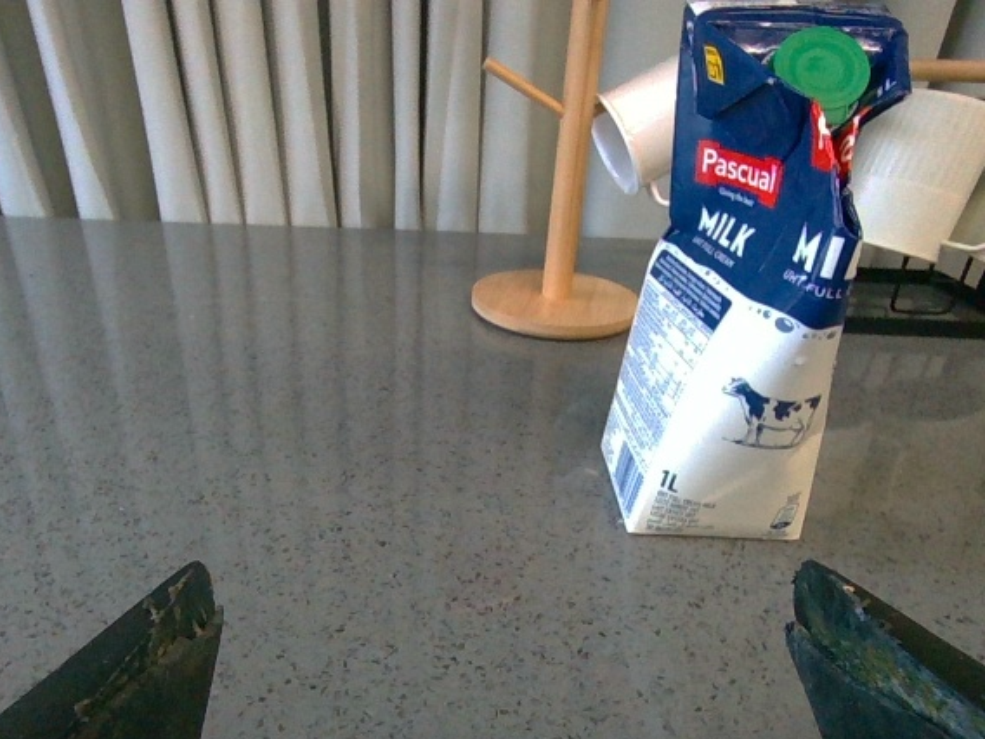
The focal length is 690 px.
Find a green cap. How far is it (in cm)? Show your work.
Location: (817, 59)
Edges: (791, 35), (860, 96)
Size in the image = √((860 - 791)² + (96 - 35)²) = 92 px
True size ≈ 2.9 cm
Distance from the camera = focal length × true size / size in the image = 690 × 2.9 / 92 = 21.8 cm
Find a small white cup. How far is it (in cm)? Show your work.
Location: (921, 151)
Edges: (918, 91), (918, 257)
Size in the image = 257 - 91 = 166 px
True size ≈ 10.3 cm
Distance from the camera = focal length × true size / size in the image = 690 × 10.3 / 166 = 42.8 cm
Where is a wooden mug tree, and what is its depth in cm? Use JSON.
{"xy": [552, 302], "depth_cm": 51.0}
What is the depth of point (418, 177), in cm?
70.3
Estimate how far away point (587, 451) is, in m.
0.351
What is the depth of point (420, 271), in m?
0.610
